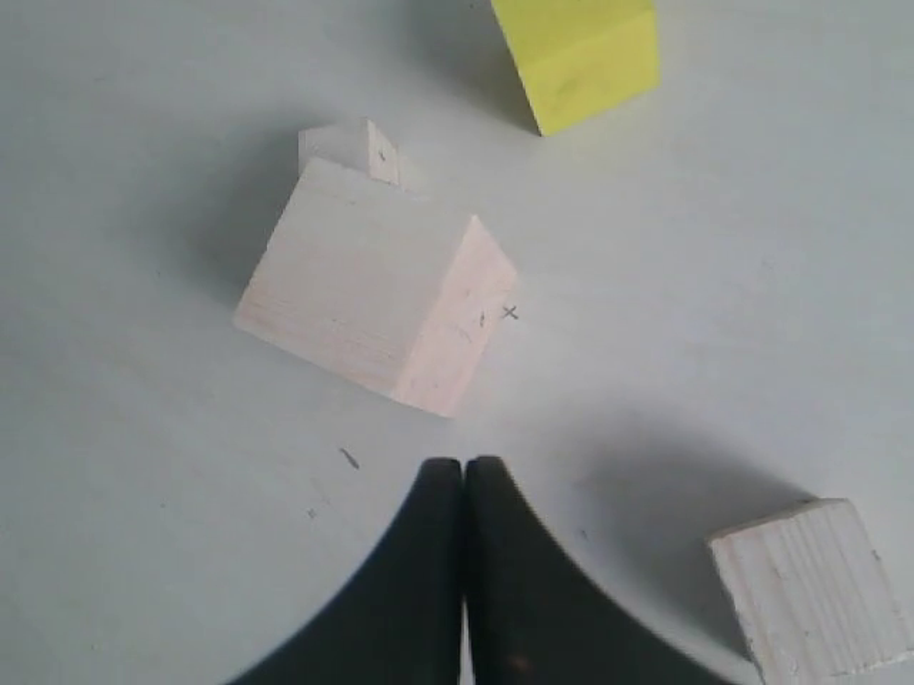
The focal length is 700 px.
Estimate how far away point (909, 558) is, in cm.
26.8
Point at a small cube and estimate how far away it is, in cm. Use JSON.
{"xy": [382, 284], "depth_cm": 27.3}
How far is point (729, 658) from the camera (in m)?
0.279
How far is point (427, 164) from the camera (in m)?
0.375
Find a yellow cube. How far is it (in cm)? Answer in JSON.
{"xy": [586, 53], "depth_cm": 30.2}
